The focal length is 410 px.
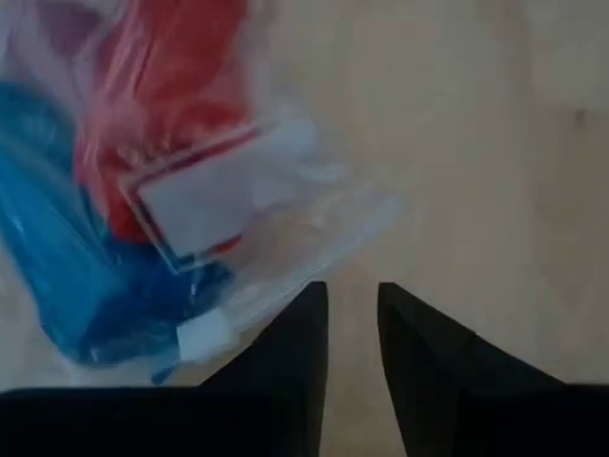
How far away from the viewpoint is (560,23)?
206mm

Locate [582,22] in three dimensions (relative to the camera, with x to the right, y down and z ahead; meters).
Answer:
(0.143, -0.106, 0.206)

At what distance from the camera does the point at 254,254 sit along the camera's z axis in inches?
6.97

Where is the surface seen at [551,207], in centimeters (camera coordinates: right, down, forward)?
(11.2, -0.9, 18.2)

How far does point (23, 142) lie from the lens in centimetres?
14.3

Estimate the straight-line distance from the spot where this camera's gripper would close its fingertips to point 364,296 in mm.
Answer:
62

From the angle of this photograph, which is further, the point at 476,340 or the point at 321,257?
the point at 321,257

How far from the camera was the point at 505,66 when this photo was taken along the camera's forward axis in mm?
199

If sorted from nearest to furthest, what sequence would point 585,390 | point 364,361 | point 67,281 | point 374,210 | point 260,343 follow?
1. point 585,390
2. point 260,343
3. point 67,281
4. point 364,361
5. point 374,210

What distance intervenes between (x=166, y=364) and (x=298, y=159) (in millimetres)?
102

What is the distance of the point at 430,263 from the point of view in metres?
0.174

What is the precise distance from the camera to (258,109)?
197 mm

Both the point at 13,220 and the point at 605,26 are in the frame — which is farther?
the point at 605,26

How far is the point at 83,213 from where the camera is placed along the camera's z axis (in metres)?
0.136

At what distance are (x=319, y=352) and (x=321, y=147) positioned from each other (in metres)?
0.127

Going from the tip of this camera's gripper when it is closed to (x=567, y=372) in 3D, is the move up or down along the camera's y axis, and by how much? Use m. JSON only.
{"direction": "down", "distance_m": 0.037}

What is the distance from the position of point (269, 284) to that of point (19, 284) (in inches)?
4.16

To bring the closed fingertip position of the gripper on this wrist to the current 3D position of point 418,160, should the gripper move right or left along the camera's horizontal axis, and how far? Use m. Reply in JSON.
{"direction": "right", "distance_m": 0.040}

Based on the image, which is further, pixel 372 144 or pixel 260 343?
pixel 372 144

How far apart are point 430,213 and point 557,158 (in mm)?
68

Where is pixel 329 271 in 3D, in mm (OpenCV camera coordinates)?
(11, 18, 174)

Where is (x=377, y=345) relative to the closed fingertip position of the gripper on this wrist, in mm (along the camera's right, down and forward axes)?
(16, 27, 53)

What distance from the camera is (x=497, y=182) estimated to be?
186 mm

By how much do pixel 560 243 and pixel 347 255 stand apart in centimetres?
9.4

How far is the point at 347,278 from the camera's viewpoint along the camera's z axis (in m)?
0.172

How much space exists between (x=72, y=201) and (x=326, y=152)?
0.347ft

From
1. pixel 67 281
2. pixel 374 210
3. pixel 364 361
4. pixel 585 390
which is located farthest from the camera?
pixel 374 210
